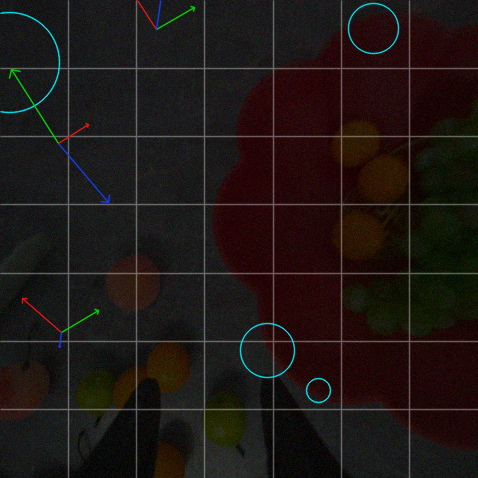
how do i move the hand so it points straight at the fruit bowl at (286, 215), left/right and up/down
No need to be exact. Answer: The horizontal and vertical correction to target the fruit bowl at (286, 215) is 7 centimeters right and 0 centimeters up.
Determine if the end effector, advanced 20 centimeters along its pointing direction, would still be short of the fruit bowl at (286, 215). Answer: no
